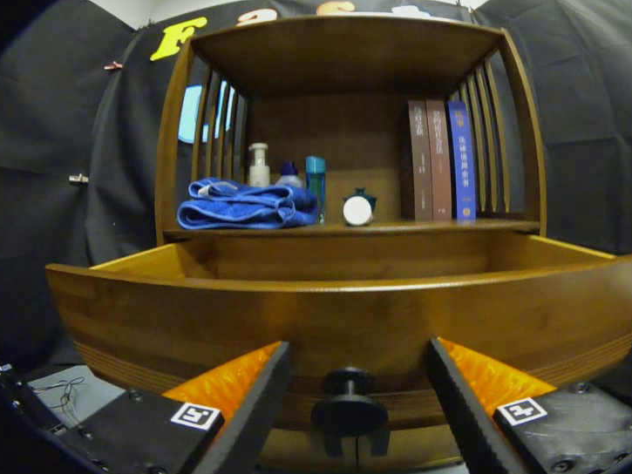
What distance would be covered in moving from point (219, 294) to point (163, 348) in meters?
0.080

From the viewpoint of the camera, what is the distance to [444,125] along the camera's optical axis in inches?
18.57

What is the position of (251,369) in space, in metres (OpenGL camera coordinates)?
(-0.033, -0.071, -0.120)

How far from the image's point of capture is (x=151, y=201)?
103.3 centimetres

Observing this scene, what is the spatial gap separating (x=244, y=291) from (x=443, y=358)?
11.2cm

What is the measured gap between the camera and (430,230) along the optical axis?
1.072 ft

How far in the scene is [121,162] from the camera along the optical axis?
1012mm

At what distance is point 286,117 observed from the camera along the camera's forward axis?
670mm

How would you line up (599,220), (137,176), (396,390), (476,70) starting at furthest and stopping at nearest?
(137,176) → (599,220) → (476,70) → (396,390)

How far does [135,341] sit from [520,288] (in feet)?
0.900

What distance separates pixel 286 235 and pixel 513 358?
0.281 metres

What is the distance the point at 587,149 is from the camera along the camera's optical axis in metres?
0.533

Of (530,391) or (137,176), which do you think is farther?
(137,176)

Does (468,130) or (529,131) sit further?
(468,130)

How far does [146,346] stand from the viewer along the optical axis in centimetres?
17.5

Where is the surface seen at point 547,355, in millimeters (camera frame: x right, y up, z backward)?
(162, -102, -138)

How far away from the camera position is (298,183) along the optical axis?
57.0 centimetres
